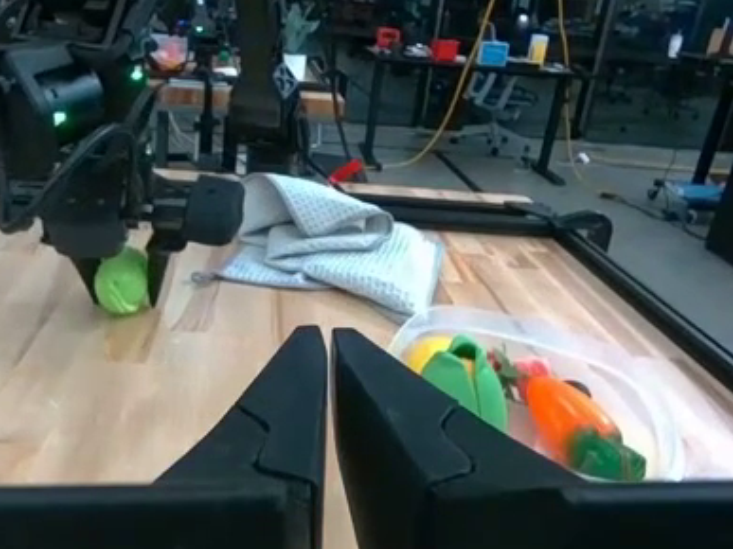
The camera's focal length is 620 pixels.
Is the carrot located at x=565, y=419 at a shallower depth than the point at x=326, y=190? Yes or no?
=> Yes.
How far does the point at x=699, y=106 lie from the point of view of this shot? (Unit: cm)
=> Around 458.5 centimetres.
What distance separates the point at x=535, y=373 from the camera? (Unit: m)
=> Around 0.431 metres.
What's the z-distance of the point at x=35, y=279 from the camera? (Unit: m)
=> Around 0.516 metres.
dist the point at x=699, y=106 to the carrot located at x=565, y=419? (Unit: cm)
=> Around 489.3 centimetres.
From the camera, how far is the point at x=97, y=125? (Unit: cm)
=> Around 36.8 centimetres.
